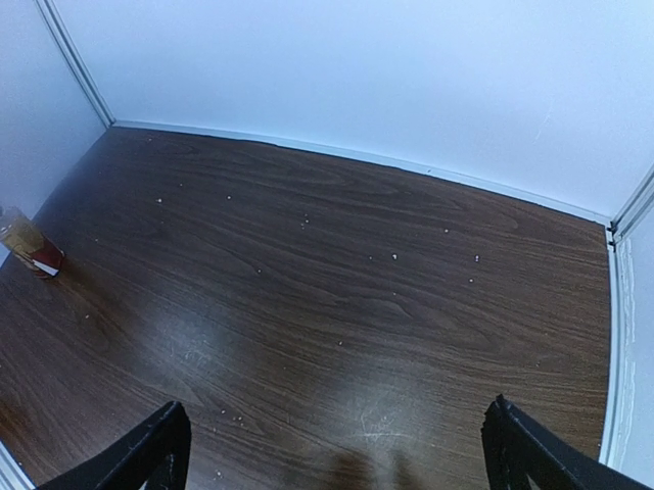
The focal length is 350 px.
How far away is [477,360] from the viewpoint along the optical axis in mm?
366

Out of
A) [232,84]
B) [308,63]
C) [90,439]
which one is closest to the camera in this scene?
[90,439]

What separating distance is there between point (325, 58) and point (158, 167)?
0.384 metres

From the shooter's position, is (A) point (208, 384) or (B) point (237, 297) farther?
(B) point (237, 297)

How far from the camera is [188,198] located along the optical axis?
0.555m

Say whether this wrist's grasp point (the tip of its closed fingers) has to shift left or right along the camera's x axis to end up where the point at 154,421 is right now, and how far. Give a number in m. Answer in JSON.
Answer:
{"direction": "left", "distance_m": 0.049}

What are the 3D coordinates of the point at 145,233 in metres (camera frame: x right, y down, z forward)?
(-0.311, -0.016, 0.522)

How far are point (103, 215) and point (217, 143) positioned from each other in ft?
0.863

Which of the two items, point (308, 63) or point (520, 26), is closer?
point (520, 26)

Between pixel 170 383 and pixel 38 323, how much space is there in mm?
315

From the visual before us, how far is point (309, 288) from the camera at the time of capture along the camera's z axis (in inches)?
17.37

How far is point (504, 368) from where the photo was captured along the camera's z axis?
1.168 feet

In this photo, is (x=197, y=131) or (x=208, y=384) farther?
(x=197, y=131)

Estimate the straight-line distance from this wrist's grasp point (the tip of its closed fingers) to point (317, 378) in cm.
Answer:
30.1

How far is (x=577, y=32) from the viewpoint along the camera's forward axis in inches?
11.11

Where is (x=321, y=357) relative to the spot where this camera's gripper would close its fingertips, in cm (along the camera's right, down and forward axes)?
(-1.4, 7.9, 29.7)

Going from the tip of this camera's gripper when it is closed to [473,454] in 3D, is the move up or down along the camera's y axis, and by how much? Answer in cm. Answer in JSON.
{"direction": "down", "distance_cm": 17.6}

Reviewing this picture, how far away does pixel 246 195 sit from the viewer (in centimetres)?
54.1

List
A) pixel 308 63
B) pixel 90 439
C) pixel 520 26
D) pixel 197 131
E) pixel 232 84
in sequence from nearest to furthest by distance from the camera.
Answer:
1. pixel 520 26
2. pixel 90 439
3. pixel 308 63
4. pixel 232 84
5. pixel 197 131

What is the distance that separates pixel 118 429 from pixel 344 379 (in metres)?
0.307

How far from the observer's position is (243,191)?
54.7 centimetres

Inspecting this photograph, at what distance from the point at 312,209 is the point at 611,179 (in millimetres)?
475

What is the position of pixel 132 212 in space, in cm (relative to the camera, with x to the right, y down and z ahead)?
(-36.0, -5.4, 55.4)

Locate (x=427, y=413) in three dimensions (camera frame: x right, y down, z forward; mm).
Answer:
(105, 188, 341)

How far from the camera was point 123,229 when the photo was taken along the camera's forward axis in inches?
21.01

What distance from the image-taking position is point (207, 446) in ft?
1.104

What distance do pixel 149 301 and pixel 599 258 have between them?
67.0 cm
